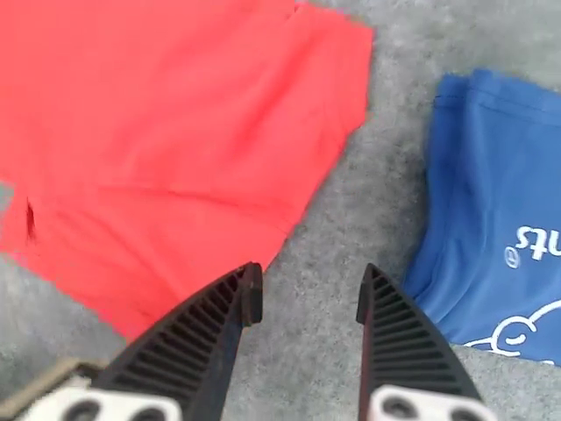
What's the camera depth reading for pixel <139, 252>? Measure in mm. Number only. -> 228
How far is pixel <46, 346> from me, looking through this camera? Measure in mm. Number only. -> 230
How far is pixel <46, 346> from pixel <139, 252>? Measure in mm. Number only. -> 77
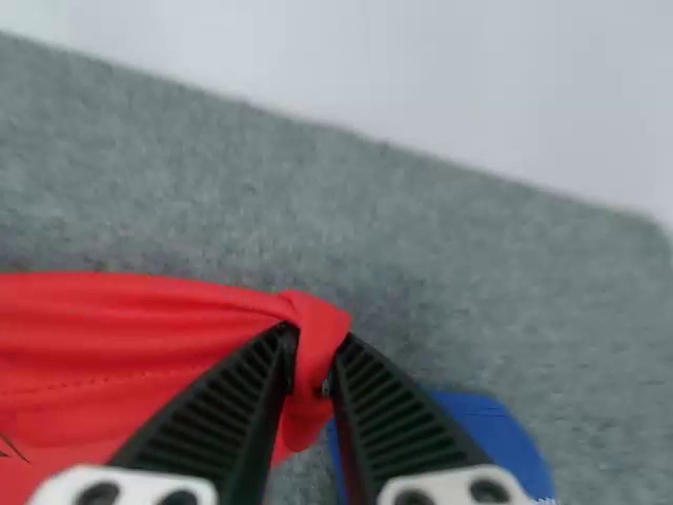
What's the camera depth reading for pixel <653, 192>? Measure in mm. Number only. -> 541
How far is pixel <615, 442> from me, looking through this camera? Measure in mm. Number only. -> 395
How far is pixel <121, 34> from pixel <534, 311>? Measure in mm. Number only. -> 437
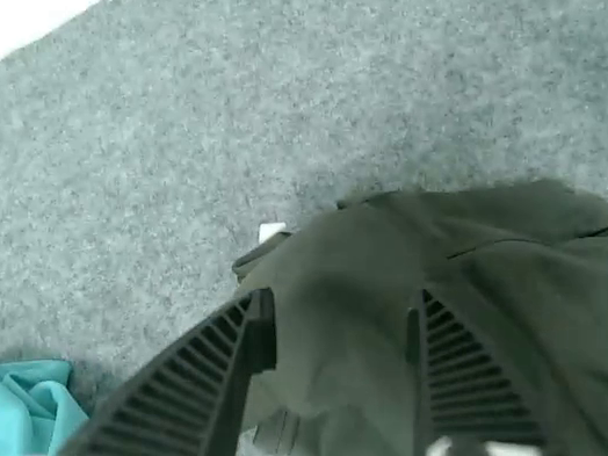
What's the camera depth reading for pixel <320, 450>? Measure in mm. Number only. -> 246
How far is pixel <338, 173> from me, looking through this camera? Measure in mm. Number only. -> 298
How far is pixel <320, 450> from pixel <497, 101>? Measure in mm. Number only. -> 202
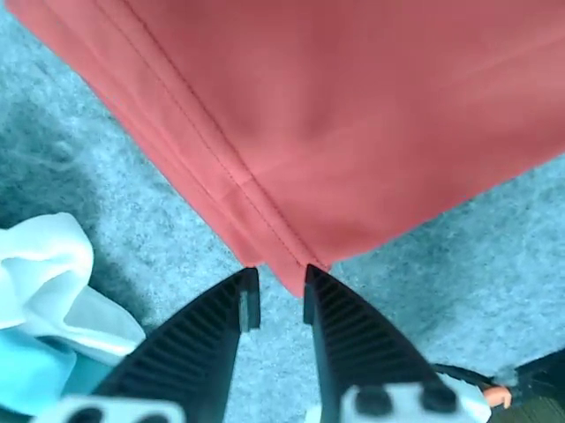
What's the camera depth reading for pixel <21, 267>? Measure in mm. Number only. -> 134
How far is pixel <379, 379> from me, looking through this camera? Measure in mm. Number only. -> 83
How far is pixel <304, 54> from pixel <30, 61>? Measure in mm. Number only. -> 92
